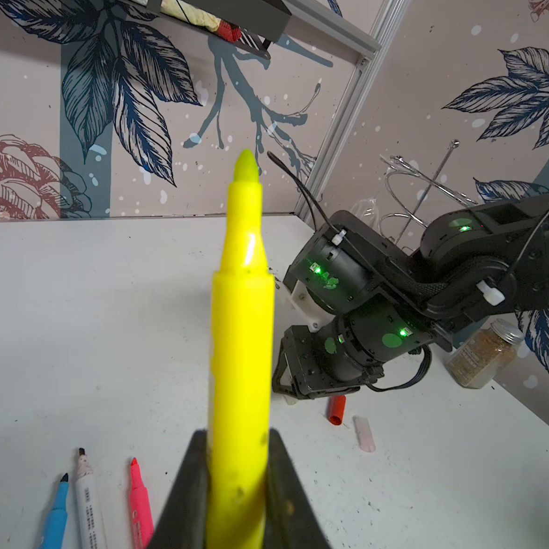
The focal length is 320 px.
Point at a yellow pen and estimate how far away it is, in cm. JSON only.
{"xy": [243, 280], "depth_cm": 6.5}
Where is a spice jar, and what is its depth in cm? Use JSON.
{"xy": [486, 352], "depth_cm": 50.8}
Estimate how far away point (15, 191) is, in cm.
51.8
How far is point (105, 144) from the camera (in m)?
0.562
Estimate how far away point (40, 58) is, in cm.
44.8
